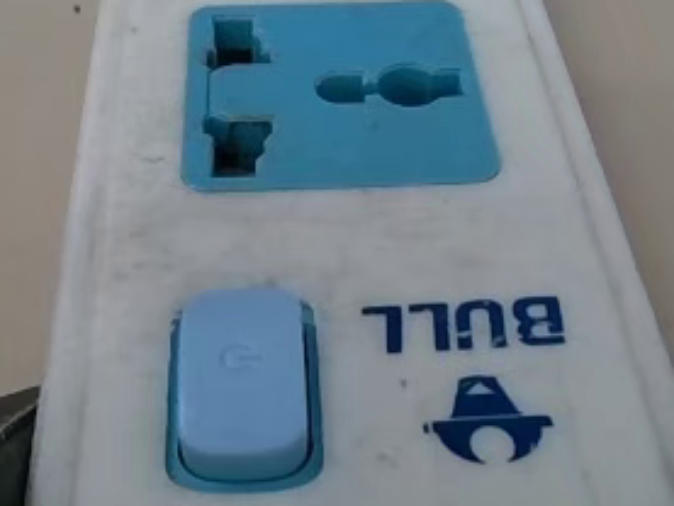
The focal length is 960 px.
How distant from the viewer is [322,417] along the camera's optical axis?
0.251 feet

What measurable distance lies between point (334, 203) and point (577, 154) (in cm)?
2.6

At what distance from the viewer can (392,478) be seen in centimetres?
7.3

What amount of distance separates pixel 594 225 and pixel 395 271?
0.02 metres

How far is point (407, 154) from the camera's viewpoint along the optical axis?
9.8 cm

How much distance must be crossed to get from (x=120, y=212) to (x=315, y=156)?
20mm

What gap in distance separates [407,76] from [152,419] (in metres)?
0.05

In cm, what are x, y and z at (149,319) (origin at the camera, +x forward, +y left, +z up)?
(8.3, 1.6, -0.6)

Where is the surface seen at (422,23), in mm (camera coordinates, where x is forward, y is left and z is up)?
(113, -10, 26)

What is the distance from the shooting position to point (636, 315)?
85 mm

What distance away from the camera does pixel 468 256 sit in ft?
0.29

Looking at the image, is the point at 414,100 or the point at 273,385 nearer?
the point at 273,385

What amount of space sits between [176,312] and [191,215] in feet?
0.04

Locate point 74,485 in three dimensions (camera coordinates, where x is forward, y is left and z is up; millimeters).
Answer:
(72, 20, -18)

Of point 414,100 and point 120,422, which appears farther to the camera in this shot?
point 414,100

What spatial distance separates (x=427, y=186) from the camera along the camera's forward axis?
0.10 metres

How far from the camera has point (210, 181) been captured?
0.312 feet

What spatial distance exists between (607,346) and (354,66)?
43mm

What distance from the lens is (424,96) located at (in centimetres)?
11.0

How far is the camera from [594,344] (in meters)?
0.08

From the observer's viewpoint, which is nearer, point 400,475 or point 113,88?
point 400,475
